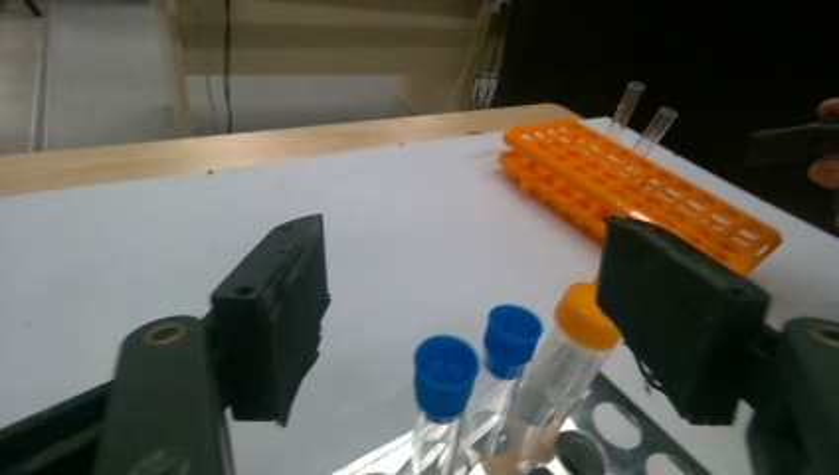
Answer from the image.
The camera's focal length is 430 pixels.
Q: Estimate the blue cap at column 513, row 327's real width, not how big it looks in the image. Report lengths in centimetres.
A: About 1.5 cm.
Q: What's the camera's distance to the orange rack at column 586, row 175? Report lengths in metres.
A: Around 0.396 m.
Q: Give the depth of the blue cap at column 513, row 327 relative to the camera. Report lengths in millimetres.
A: Close to 127 mm.
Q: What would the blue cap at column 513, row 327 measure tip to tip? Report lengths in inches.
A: 0.9 in, roughly.
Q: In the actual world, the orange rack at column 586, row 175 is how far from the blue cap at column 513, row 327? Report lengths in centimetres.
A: Looks like 30.9 cm.
